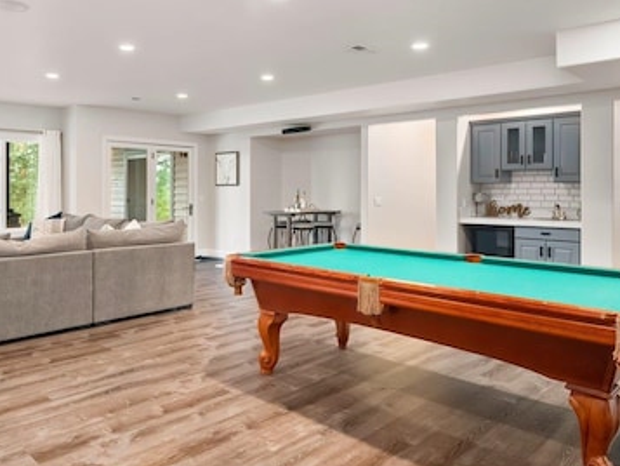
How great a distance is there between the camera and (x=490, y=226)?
22.9 feet

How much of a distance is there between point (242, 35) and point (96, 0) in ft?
4.25

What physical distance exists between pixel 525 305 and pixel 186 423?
182cm

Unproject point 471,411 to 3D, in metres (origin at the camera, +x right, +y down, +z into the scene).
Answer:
(0.91, 1.01, 3.27)

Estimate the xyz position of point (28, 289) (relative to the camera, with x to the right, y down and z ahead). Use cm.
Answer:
(-237, 47, 428)

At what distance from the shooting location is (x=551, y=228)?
6428 millimetres

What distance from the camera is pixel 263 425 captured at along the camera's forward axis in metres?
2.95

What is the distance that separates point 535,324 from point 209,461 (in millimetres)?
1587

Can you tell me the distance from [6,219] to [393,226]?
230 inches

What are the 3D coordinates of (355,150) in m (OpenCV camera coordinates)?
(0.75, -1.45, 9.21)

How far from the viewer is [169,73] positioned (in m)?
5.77

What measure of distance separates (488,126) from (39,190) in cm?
665

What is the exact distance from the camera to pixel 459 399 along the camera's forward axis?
344 cm

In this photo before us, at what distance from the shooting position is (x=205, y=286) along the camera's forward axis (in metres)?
6.93

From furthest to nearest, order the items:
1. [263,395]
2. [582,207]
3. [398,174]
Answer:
1. [398,174]
2. [582,207]
3. [263,395]

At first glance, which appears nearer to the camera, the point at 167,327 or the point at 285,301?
the point at 285,301

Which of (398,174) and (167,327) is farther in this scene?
(398,174)

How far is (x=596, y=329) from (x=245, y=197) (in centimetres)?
759

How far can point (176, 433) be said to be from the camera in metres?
2.80

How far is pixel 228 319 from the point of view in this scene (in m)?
5.21

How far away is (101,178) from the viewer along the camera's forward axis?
8024 mm

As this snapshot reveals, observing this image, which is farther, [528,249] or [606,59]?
[528,249]

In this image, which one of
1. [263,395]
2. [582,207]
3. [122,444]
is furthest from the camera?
[582,207]
